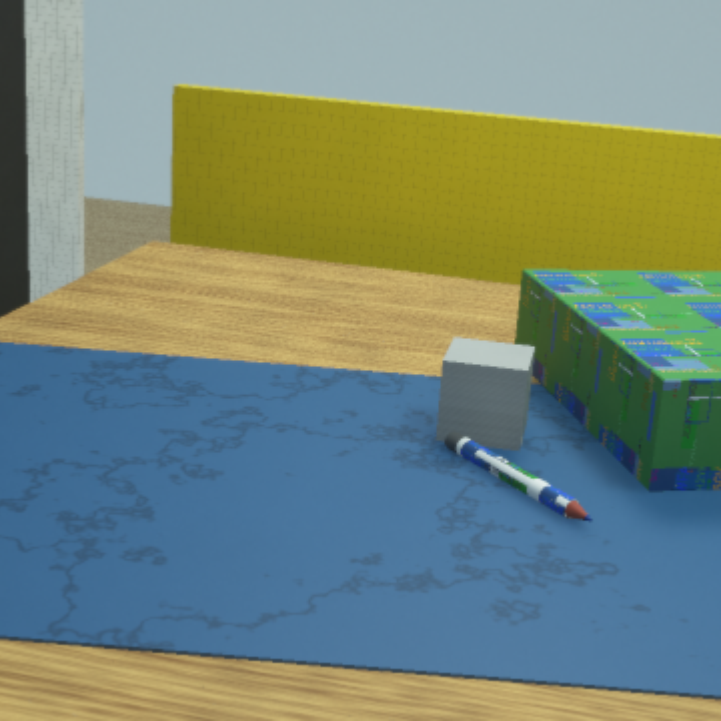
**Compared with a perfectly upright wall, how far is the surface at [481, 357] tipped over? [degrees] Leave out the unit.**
88

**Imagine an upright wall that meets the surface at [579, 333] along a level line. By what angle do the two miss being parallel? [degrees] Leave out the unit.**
0

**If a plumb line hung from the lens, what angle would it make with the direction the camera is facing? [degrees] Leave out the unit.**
72

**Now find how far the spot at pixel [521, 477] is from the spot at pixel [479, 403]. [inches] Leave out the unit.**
2.7

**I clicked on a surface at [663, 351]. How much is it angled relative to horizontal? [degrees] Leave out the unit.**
0

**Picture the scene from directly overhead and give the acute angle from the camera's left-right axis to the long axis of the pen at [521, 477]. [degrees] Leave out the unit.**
58

